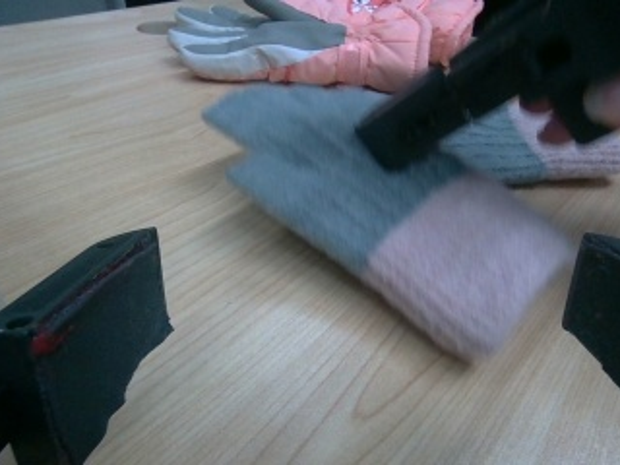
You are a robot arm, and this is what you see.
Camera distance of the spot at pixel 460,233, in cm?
~15.8 centimeters
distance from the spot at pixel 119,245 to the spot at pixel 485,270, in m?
~0.121 meters
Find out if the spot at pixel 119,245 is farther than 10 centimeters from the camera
no
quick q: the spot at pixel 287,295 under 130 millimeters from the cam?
no
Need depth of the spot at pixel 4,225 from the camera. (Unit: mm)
~189 millimeters
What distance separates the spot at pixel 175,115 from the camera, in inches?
~11.0 inches
